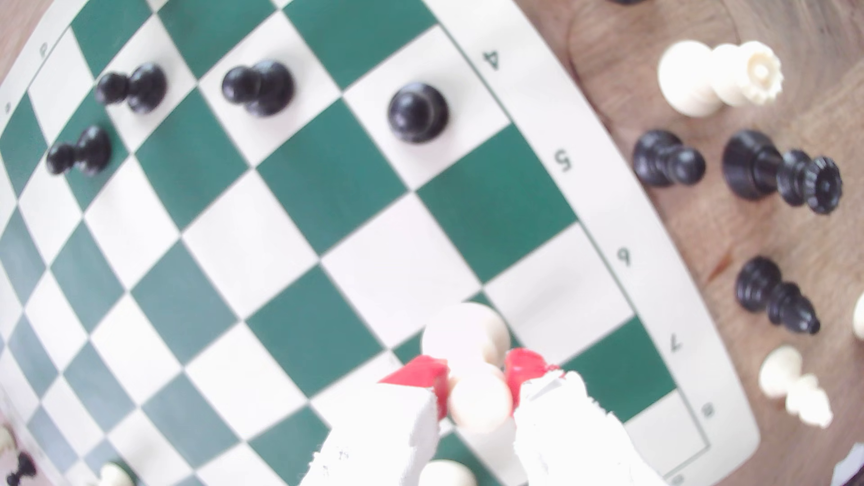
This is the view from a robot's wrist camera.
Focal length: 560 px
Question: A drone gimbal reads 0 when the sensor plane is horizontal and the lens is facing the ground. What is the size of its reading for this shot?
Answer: 13 deg.

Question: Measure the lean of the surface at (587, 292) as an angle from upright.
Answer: 90 deg.

